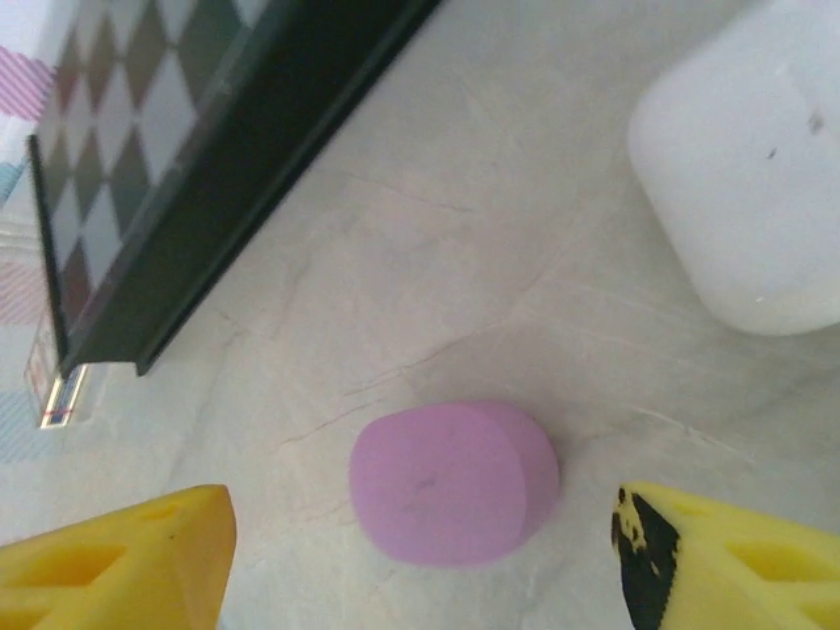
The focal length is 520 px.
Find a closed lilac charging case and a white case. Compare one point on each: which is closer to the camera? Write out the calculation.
Closed lilac charging case: pixel (453, 484), depth: about 12.5 cm
White case: pixel (755, 158), depth: about 9.2 cm
Comparison: 9.2 < 12.5
Answer: white case
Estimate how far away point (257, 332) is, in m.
0.23
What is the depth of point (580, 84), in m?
0.14
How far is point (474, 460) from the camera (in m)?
0.12
